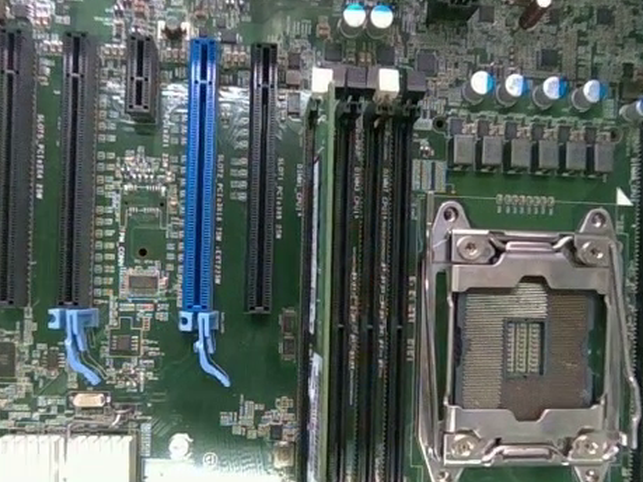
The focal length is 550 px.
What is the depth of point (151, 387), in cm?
18.9
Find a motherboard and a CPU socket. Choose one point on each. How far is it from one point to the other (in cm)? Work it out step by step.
Motherboard: at (231, 241), depth ≈ 19.1 cm
CPU socket: at (524, 377), depth ≈ 19.8 cm
Offset across the image ≈ 11.5 cm
Depth offset = 19.8 − 19.1 = 0.7 cm
Straight-line distance = √(offset across the image² + depth offset²) = √(11.5² + 0.7²) = 11.5 cm
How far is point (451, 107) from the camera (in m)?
0.20
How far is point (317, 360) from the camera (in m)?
0.17
